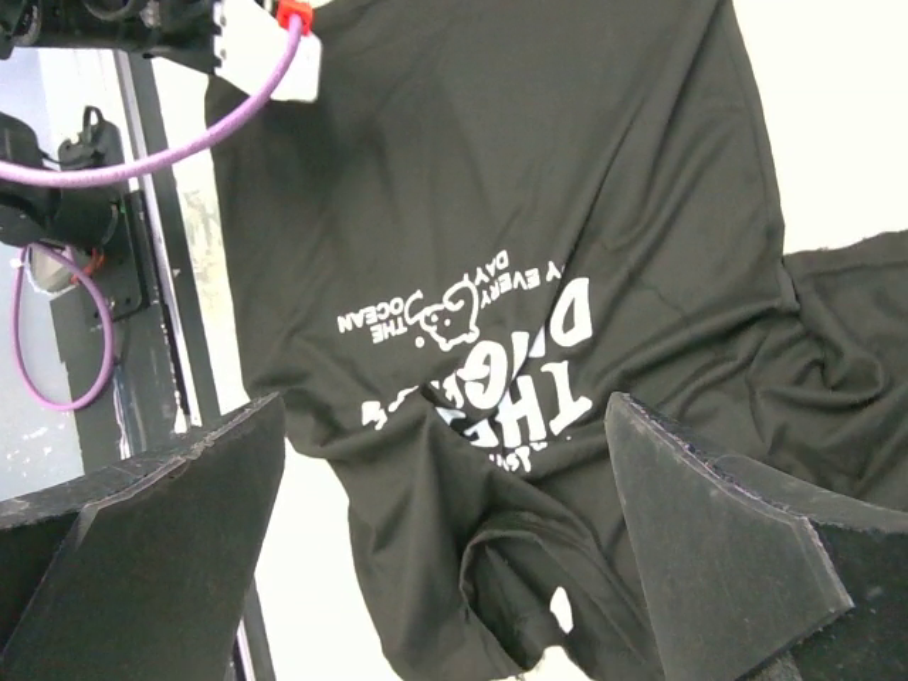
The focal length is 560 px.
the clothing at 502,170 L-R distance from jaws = right by 3.2 cm
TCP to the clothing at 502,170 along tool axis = 28.8 cm
